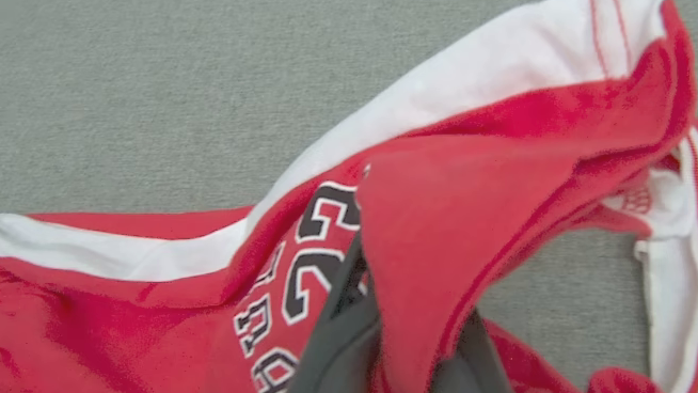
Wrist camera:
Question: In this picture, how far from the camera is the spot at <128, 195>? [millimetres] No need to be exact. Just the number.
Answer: 281

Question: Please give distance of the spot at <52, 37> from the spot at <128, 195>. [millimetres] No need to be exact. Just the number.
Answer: 172

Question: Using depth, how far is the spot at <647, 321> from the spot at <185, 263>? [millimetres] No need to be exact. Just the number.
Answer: 180

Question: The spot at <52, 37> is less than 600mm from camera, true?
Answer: yep

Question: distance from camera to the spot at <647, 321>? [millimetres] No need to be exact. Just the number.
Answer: 181

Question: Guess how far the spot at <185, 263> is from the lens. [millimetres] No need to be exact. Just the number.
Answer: 223

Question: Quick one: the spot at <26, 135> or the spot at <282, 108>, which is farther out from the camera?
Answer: spot at <26, 135>

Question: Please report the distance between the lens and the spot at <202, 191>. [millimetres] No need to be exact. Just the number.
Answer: 267

